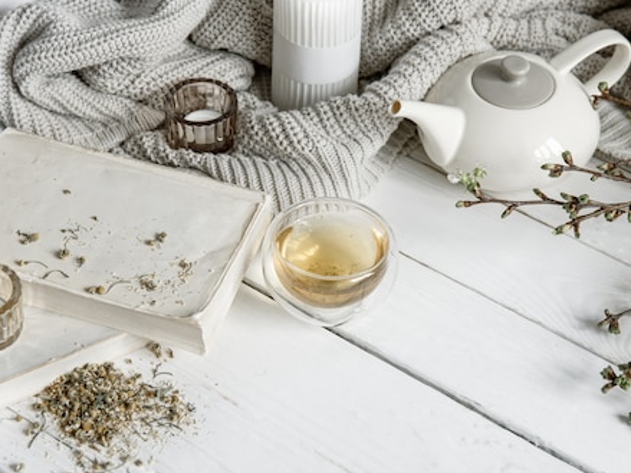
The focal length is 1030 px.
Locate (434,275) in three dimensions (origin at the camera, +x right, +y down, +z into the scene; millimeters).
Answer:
(100, 32, 857)

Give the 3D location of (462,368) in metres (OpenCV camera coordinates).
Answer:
(0.11, 0.10, 0.79)

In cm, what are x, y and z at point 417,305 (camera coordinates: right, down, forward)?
(8, 6, 83)

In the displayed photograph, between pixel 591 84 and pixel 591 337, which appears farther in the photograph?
pixel 591 84

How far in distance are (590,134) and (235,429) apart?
1.33 ft

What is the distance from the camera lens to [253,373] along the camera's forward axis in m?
0.78

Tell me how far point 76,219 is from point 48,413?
0.16m

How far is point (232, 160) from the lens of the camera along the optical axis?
0.89 meters

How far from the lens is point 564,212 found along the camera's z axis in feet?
2.97

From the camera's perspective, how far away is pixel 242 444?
0.73 metres

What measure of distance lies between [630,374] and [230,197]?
0.34 metres

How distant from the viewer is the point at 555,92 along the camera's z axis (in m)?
0.88

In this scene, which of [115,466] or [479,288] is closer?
[115,466]

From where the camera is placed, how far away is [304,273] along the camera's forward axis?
0.77 meters

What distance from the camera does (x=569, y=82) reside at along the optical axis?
91 centimetres

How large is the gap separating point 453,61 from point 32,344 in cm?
45

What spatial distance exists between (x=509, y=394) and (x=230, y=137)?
337mm

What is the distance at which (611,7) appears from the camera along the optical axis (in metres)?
1.07

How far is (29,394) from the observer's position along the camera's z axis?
756 millimetres

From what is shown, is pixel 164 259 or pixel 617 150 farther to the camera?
pixel 617 150

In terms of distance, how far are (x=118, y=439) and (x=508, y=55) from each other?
47 centimetres
